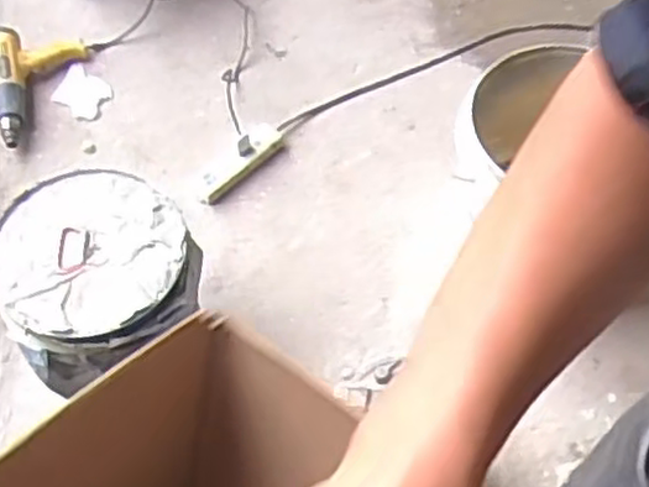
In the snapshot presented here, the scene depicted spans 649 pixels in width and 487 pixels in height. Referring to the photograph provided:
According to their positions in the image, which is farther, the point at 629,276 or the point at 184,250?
the point at 184,250

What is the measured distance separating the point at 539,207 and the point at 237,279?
1.130 m

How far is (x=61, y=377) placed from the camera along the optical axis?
1.120 metres

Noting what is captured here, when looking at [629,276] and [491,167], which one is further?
[491,167]

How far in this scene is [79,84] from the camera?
5.667 feet

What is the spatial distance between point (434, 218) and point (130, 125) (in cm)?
63.3

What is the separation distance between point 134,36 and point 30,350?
3.106 ft

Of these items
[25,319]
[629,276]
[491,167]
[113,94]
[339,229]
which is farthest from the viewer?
[113,94]

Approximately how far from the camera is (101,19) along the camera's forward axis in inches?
73.67

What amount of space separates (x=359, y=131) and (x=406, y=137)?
9.4cm

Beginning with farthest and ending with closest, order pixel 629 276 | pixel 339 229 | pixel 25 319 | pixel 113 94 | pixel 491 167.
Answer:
pixel 113 94 → pixel 339 229 → pixel 491 167 → pixel 25 319 → pixel 629 276

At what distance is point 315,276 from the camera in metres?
1.489

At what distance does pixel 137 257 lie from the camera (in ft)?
3.706

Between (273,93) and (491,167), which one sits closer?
(491,167)

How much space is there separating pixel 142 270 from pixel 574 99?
0.842 meters

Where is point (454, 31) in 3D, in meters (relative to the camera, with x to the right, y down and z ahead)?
(0.273, -0.447, 1.805)

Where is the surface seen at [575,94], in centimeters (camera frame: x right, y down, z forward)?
(10.2, -6.1, 35.0)

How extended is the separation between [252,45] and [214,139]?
255 mm

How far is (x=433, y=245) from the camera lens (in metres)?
1.568

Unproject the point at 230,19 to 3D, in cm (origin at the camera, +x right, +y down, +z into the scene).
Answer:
(-20.3, -48.5, 182.6)

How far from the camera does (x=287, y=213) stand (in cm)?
156.0

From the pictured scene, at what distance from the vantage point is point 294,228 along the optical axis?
1547 millimetres

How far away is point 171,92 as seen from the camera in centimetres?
174.7
